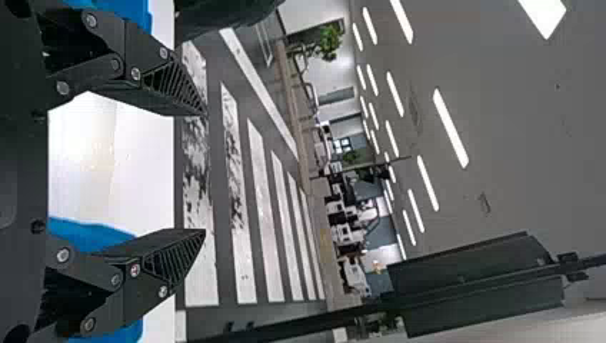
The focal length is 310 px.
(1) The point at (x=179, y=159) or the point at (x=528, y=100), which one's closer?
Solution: Looks like the point at (x=179, y=159).
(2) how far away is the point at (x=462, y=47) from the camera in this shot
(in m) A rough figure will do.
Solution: Looks like 3.6 meters.
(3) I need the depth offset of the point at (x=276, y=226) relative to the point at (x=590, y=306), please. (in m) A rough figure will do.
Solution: Around 1.8 meters, I think.
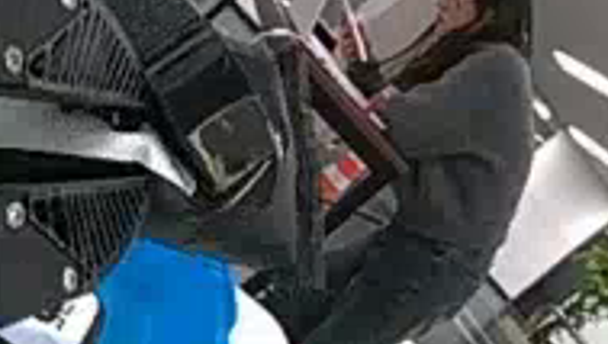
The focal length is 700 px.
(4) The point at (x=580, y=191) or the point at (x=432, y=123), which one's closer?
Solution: Looks like the point at (x=432, y=123).
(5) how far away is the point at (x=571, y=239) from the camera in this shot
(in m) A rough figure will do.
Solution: Looks like 7.2 meters.
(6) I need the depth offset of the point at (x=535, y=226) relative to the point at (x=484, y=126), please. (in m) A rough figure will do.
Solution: Around 5.8 meters, I think.
